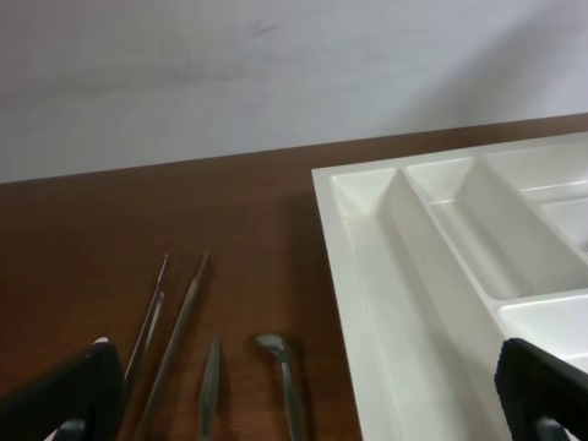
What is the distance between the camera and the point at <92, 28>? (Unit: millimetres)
Maybe 529 millimetres.
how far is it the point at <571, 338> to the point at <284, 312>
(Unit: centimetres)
I'd say 20.5 centimetres.
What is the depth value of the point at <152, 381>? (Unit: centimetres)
28.9 centimetres or so.
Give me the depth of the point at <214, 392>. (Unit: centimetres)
Its depth is about 27.3 centimetres.
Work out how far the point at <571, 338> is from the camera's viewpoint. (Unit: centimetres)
It's about 25.0 centimetres away.
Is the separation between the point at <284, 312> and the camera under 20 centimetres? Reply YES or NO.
NO
